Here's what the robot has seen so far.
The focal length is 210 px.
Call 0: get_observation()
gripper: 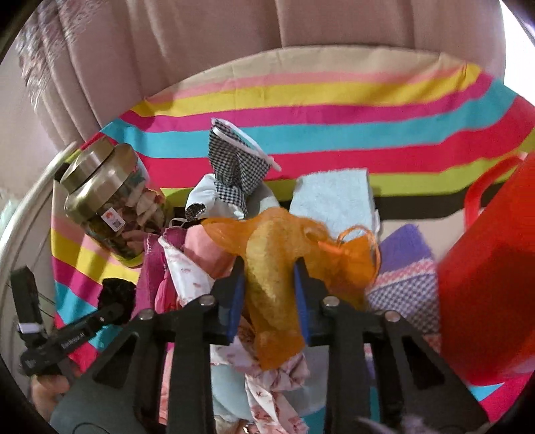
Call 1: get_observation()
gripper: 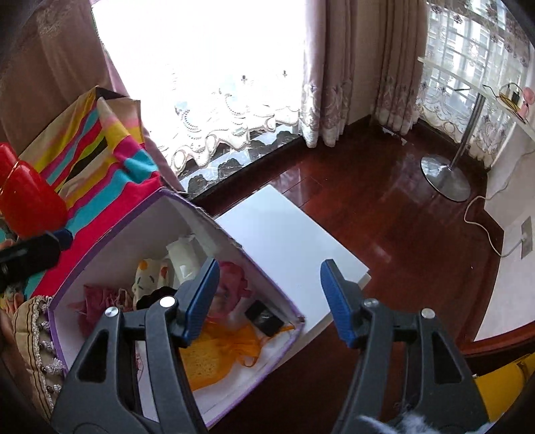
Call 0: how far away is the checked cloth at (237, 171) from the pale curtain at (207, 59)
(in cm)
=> A string stretched from the pale curtain at (207, 59) to the checked cloth at (237, 171) would measure 32.1 centimeters.
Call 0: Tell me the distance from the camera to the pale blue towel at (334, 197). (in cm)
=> The pale blue towel at (334, 197) appears at a camera distance of 21.9 centimeters.
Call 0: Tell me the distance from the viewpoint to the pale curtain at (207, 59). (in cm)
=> The range from the camera to the pale curtain at (207, 59) is 34.6 centimeters.
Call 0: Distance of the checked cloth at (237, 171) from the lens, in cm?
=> The depth of the checked cloth at (237, 171) is 22.5 centimeters.
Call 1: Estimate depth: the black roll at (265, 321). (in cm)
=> The estimated depth of the black roll at (265, 321) from the camera is 23.0 centimeters.
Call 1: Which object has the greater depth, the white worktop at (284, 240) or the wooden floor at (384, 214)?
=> Looking at the white worktop at (284, 240) and the wooden floor at (384, 214), the one further back is the wooden floor.
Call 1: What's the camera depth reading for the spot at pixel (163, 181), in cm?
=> The depth of the spot at pixel (163, 181) is 33.6 centimeters.
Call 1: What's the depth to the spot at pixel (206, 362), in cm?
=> The z-distance from the camera to the spot at pixel (206, 362) is 20.0 centimeters.
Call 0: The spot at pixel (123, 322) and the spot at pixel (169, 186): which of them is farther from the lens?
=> As for the spot at pixel (123, 322) and the spot at pixel (169, 186), the farther away is the spot at pixel (169, 186).
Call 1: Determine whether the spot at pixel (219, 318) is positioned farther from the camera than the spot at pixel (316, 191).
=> No.
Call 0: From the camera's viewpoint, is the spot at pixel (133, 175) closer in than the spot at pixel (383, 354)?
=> No.
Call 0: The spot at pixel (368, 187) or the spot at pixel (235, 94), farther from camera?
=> Of the two, the spot at pixel (368, 187) and the spot at pixel (235, 94), the farther is the spot at pixel (235, 94).
